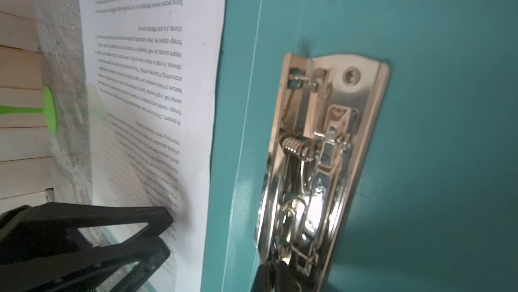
From the image, estimate how long the metal clip really is. Report lengths in centimetres. No need to be exact. Digits only.

8

